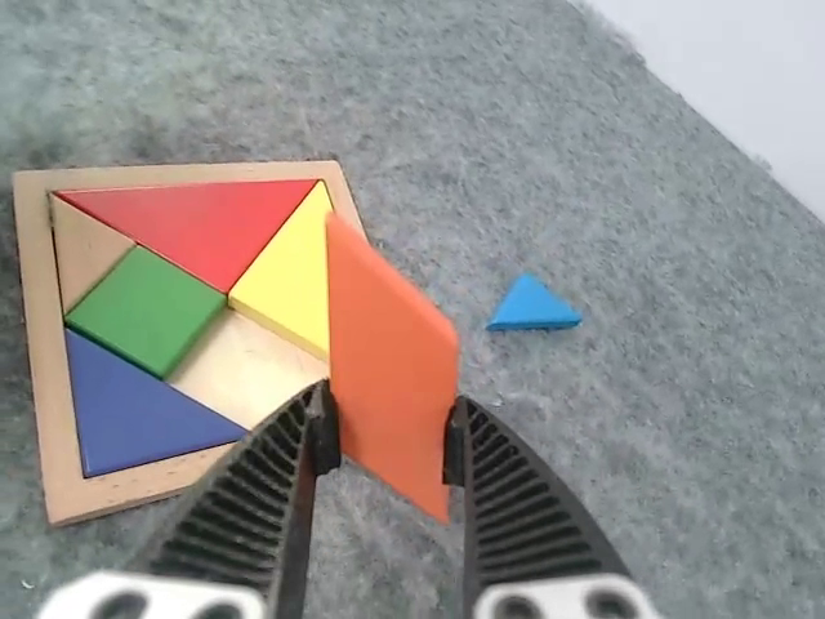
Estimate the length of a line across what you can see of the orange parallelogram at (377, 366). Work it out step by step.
Real size ≈ 3.0 cm
Opposite edges: (330, 368), (458, 365)
Size in pixels = √((458 - 330)² + (368 - 365)²) = 128 px
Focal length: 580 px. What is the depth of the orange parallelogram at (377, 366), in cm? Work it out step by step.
Distance from the camera = focal length × real size / size in pixels = 580 × 3.0 / 128 = 13.6 cm
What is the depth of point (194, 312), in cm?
20.9
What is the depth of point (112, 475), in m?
0.177
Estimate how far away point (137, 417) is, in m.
0.186
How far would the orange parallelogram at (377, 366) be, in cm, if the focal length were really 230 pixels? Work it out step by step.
Distance from the camera = focal length × real size / size in pixels = 230 × 3.0 / 128 = 5.4 cm
